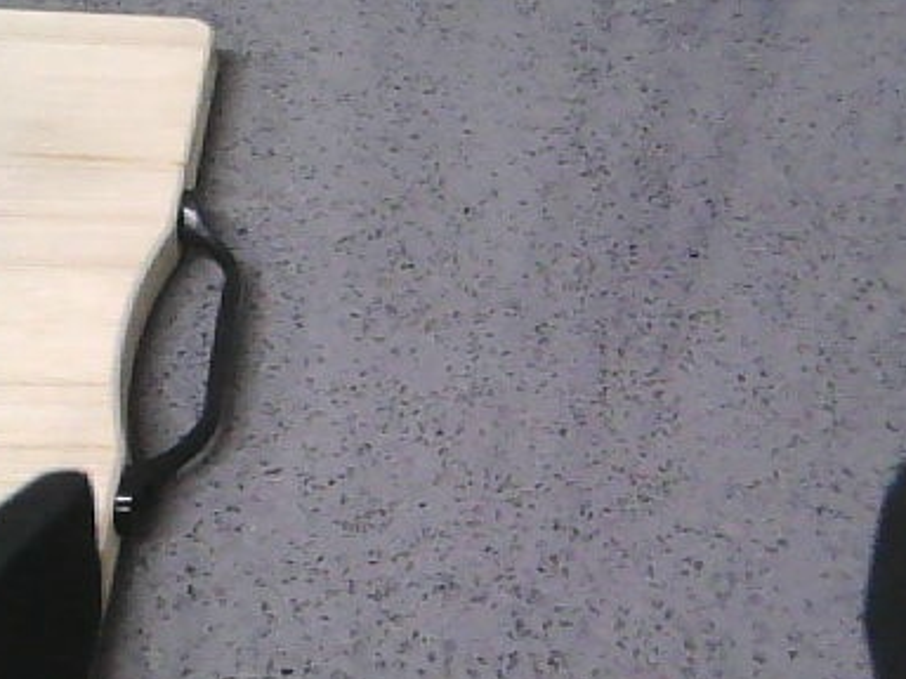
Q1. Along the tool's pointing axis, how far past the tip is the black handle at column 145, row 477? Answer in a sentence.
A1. The forward distance from the fingertips along the gripper's pointing direction to the black handle at column 145, row 477 is 6.2 in.

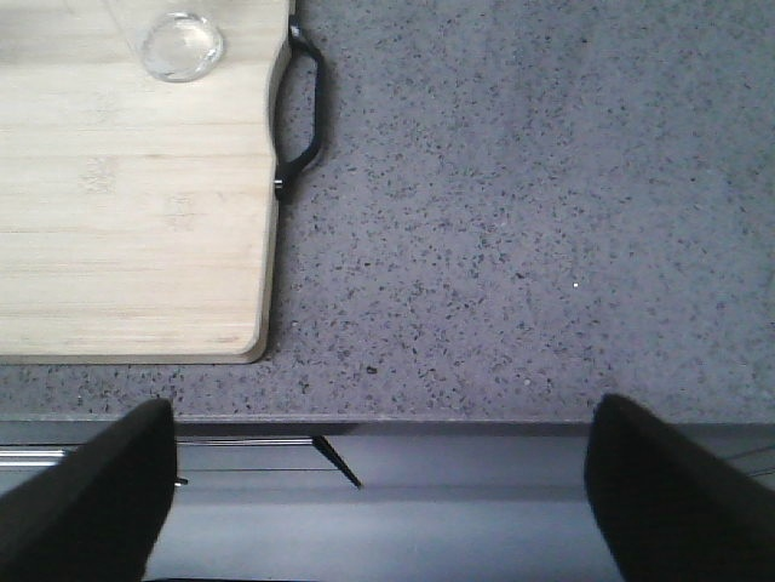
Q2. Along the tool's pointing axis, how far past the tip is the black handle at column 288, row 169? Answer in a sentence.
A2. The forward distance from the fingertips along the gripper's pointing direction to the black handle at column 288, row 169 is 7.7 in.

